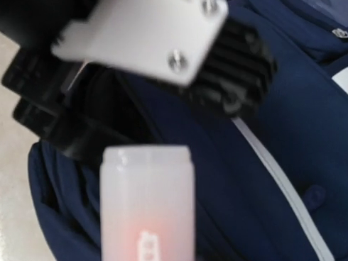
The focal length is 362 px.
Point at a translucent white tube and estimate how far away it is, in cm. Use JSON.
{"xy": [147, 195], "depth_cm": 8.6}
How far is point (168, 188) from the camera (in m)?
0.087
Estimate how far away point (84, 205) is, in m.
0.233
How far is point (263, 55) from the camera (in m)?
0.126
